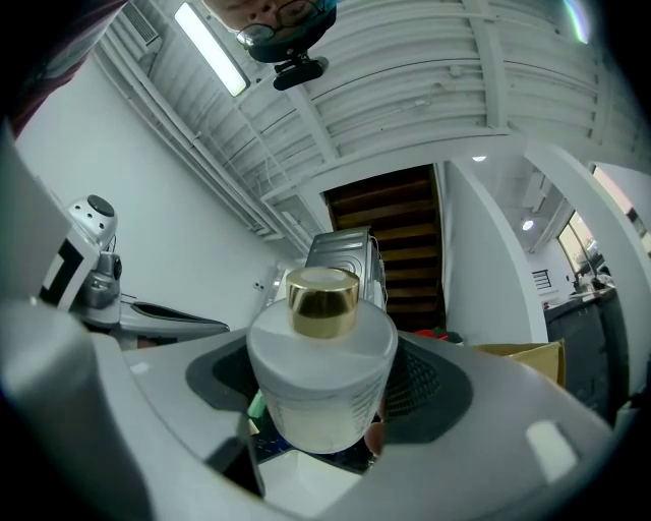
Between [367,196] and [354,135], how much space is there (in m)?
0.643

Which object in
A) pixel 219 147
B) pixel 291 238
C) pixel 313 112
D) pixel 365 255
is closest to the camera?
pixel 365 255

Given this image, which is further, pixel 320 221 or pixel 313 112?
pixel 320 221

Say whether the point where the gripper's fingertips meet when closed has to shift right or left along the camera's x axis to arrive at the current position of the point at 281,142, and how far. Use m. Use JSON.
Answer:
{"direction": "left", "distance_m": 0.486}

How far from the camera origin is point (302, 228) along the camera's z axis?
7.172ft

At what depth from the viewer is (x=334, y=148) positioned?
1.345 meters

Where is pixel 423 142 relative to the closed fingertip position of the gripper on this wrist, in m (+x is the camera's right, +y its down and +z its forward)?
(0.809, -0.974, 0.873)

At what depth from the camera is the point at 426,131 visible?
105.5 centimetres

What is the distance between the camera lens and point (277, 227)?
2.181 metres

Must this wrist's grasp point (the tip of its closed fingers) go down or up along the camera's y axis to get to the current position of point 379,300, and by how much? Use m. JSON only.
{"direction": "down", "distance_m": 0.237}

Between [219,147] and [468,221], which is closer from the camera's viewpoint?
[468,221]

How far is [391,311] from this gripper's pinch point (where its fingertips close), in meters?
2.258

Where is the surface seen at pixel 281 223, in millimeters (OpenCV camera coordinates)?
(-684, -481, 2277)

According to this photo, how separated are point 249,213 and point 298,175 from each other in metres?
0.858

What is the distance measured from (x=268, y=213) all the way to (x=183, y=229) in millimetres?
1122

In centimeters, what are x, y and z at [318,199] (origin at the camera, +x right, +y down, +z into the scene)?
(-8.5, -64.2, 174.4)

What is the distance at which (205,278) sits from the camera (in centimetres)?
164.2

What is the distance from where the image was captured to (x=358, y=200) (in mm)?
1675

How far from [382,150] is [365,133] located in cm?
30.2

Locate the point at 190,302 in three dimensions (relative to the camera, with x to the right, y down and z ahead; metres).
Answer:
(-1.593, 0.564, 1.430)

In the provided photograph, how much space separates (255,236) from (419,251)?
2.370m

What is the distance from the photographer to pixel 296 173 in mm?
1748

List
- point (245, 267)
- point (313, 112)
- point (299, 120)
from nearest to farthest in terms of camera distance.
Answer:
point (313, 112)
point (299, 120)
point (245, 267)

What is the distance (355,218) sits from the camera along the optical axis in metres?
1.778

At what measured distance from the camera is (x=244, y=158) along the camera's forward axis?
1633 mm

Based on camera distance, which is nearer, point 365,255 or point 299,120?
point 365,255

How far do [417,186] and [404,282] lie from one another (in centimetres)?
117.5
